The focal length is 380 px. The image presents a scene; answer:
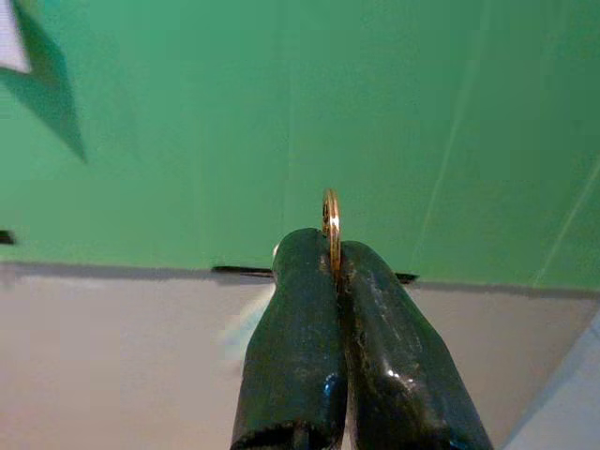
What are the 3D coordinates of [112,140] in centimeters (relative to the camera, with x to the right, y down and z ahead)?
(-13.5, -5.7, 27.1)

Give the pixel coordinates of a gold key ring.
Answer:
(330, 226)

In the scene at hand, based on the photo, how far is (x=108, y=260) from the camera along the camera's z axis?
344 millimetres

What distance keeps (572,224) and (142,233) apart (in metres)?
0.36

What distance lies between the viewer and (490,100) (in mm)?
251

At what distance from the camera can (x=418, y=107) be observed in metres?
0.25

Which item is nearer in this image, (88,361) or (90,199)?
(90,199)

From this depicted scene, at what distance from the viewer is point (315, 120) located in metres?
0.26

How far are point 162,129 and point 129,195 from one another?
0.221 feet

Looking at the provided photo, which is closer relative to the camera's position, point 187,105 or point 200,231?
point 187,105

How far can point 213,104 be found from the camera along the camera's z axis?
254 millimetres

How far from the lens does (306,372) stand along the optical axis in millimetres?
55

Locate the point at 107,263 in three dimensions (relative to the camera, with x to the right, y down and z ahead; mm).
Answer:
(-178, 41, 347)

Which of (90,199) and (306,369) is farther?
(90,199)

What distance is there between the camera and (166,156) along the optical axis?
27.8 centimetres

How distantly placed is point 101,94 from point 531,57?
0.28 meters

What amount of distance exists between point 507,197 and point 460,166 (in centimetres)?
5.2

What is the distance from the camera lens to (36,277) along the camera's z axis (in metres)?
0.36
